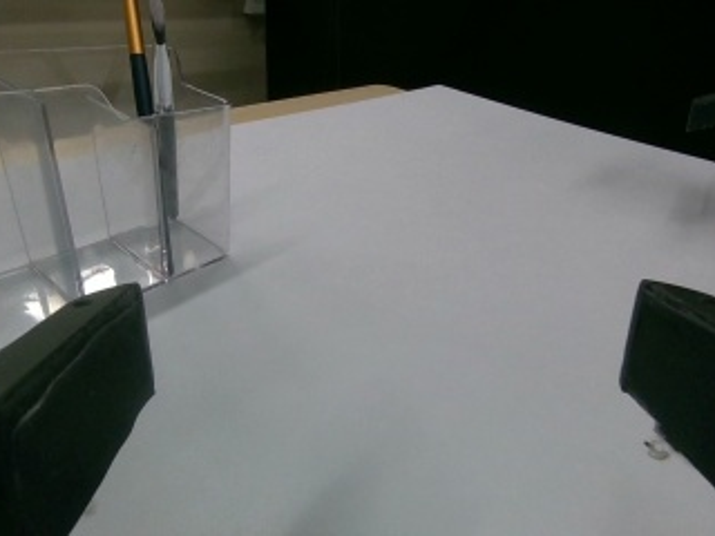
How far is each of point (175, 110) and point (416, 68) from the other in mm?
1317

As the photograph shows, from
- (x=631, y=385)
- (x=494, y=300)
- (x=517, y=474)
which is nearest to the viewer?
(x=631, y=385)

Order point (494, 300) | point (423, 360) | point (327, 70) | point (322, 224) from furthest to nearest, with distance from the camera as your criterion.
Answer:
point (327, 70)
point (322, 224)
point (494, 300)
point (423, 360)

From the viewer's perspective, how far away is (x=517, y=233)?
350mm

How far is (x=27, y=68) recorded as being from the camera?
201 mm

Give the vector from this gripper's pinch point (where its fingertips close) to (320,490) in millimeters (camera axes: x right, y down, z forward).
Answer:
(-18, 69, 50)

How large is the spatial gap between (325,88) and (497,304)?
1450mm

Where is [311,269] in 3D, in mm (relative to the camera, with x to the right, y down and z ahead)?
(-26, 1, 274)

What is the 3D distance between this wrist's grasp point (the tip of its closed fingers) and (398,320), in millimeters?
136

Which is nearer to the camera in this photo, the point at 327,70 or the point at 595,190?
the point at 595,190

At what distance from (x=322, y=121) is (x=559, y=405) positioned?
379 mm

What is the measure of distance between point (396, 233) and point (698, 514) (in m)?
0.21

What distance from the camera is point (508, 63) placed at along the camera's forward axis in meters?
1.25

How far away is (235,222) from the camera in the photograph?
30.6cm

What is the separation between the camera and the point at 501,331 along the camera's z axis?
251 mm

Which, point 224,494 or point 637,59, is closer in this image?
point 224,494

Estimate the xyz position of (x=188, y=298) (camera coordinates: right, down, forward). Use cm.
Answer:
(-8.4, 1.5, 23.6)

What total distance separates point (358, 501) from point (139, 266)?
14.0 cm

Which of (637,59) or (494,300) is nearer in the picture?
(494,300)

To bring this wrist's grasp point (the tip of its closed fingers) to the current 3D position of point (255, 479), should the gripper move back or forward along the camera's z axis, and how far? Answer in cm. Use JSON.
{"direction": "forward", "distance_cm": 5.0}

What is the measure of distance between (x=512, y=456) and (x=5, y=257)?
20.4cm

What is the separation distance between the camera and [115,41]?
1402mm

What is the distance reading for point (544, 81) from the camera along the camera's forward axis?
1209 mm

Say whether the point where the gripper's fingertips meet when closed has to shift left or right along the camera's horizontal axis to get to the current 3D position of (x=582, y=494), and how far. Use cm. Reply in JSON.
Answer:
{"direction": "right", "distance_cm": 7.6}

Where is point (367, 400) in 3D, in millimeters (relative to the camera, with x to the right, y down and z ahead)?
(4, 55, 199)

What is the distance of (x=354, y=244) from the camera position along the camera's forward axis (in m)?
0.30

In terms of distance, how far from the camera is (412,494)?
0.17 metres
